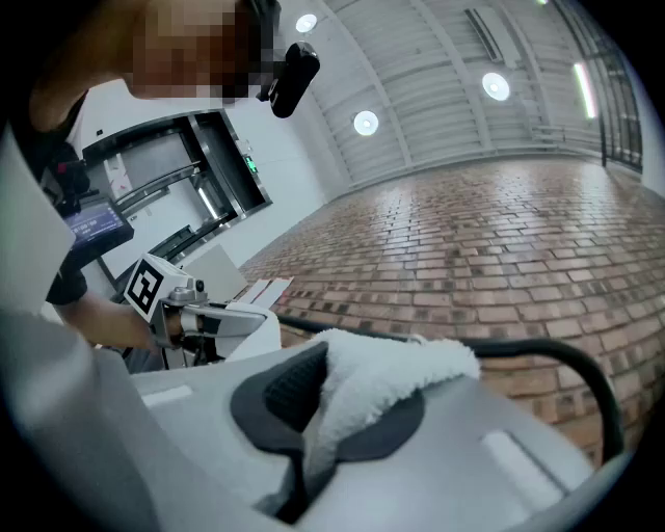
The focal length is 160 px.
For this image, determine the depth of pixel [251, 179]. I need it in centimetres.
222.5 centimetres.
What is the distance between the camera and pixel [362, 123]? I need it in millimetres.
Close to 3074 millimetres.
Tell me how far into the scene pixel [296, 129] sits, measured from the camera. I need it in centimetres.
Looks like 307.8 centimetres.
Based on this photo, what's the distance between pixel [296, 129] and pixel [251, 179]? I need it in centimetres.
~214.1 centimetres
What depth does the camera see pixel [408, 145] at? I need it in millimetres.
That's 3075 millimetres.
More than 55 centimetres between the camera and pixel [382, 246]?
Yes
